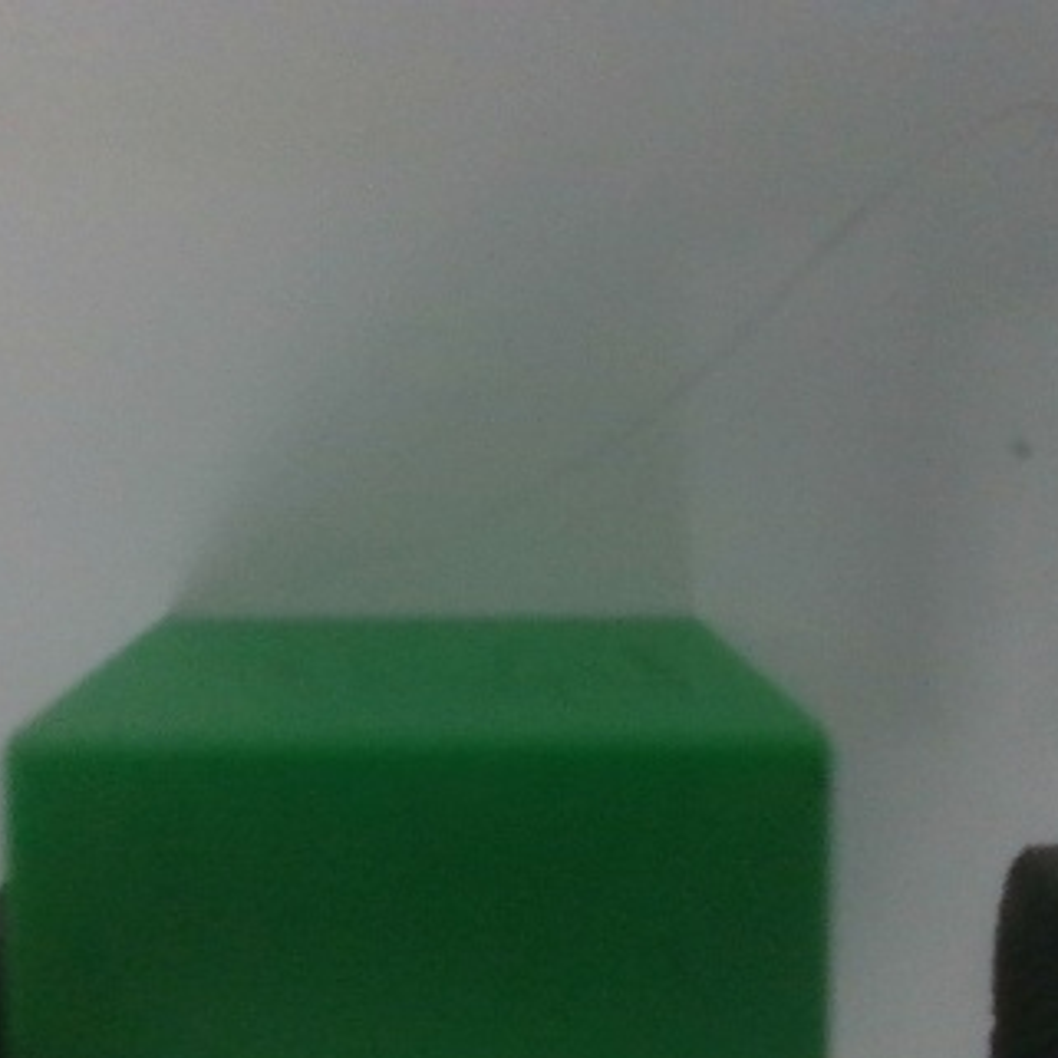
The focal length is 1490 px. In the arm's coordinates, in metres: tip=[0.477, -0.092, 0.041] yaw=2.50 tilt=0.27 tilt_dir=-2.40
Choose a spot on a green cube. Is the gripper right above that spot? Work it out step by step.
Green cube: at (420, 891)
Spot straight below the gripper: (557, 959)
Error right in the image ≈ -0.010 m
Error up in the image ≈ 0.013 m
Image right, in the arm's axes = (cos(yaw), sin(yaw)) = (cos(2.50), sin(2.50)) = (-0.801, 0.598)
Image up, in the arm's axes = (-sin(yaw), cos(yaw)) = (-0.598, -0.801)
Move = error right × image right + error up × image up = -0.010 × (-0.801, 0.598) + 0.013 × (-0.598, -0.801) = (0.000, -0.016) m
Goal = tip + move = (0.477, -0.092) + (0.000, -0.016) = (0.477, -0.108) m
Length of the move = √(0.000² + (-0.016)²) = 0.016 m
Lined up (within 0.02 m)? 0.016 < 0.02, so yes
